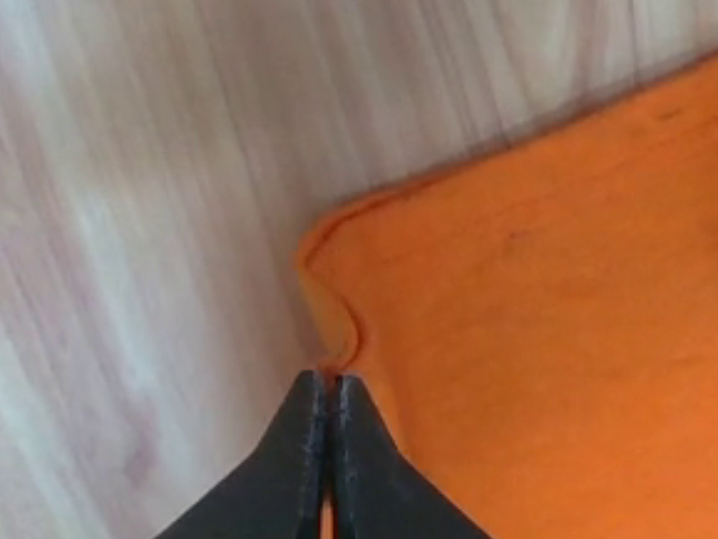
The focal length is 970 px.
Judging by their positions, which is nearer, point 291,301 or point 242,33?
point 242,33

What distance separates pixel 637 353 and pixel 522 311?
0.03 metres

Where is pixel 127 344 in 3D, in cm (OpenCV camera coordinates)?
(-4.8, 1.6, 20.0)

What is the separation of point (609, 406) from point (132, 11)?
14.2 centimetres

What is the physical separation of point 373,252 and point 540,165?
4.0 cm

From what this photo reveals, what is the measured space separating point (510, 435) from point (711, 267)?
6.2cm

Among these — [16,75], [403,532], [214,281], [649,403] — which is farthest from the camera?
[649,403]

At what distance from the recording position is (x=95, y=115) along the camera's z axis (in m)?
0.18

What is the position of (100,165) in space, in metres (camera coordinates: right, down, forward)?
(-0.050, -0.020, 0.186)

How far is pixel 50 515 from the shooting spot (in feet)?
0.69

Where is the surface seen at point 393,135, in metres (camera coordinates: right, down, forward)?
(0.007, -0.027, 0.200)

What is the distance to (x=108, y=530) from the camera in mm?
214

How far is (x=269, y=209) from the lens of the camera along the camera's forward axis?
7.80 inches

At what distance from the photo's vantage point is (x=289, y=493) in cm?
9.9

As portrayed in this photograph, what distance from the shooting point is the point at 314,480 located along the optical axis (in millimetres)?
103

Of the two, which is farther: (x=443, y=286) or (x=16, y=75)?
(x=443, y=286)

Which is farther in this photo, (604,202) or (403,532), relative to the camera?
(604,202)

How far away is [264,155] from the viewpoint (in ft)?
0.64

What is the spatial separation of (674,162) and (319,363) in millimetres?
91

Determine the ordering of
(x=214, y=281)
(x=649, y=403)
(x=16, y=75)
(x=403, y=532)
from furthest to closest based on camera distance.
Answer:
(x=649, y=403), (x=214, y=281), (x=16, y=75), (x=403, y=532)

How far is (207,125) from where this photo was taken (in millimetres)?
189

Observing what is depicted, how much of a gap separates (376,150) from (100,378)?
0.244 feet

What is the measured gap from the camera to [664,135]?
214 mm
